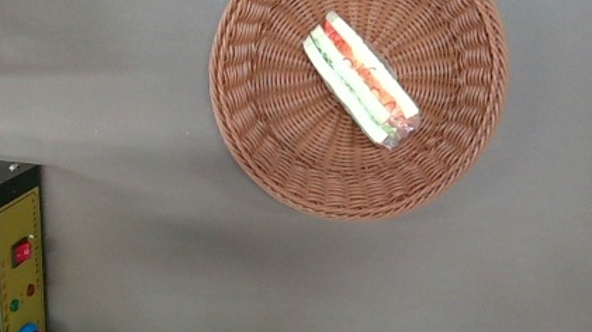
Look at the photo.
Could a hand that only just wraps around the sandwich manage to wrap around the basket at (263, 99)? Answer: no
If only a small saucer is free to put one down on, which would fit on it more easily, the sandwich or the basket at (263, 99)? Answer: the sandwich
